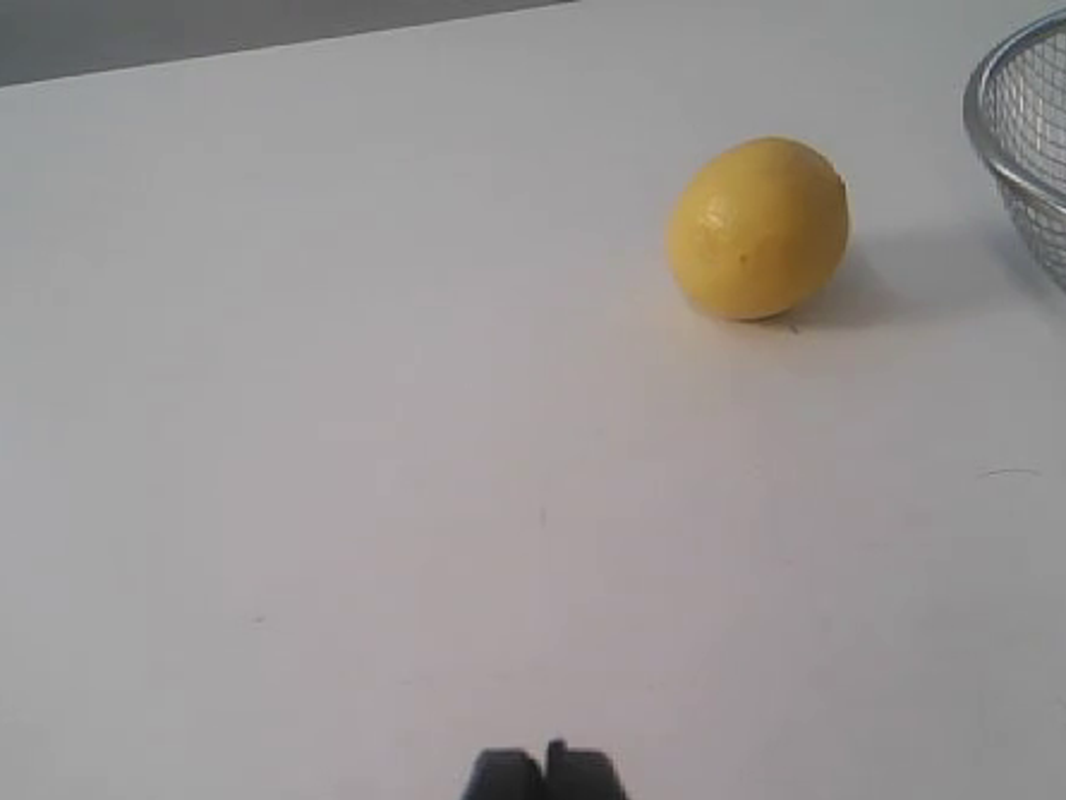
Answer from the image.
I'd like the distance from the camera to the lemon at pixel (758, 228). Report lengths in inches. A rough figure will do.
15 in
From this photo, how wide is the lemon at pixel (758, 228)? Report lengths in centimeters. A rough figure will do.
6 cm
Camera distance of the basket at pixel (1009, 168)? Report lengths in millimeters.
364 mm
